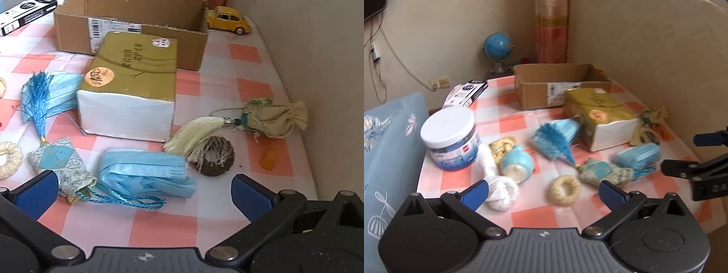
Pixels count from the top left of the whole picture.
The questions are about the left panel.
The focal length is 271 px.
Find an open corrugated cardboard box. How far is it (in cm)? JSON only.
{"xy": [130, 24], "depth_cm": 35.3}
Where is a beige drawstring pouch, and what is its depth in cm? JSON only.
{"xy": [278, 119], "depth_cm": 28.4}
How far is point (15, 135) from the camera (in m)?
0.28
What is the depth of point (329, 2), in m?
0.26
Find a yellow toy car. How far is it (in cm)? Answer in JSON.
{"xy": [229, 19], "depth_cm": 49.0}
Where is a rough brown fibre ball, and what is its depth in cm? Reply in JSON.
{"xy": [215, 157], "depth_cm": 25.6}
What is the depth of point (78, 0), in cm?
43.9
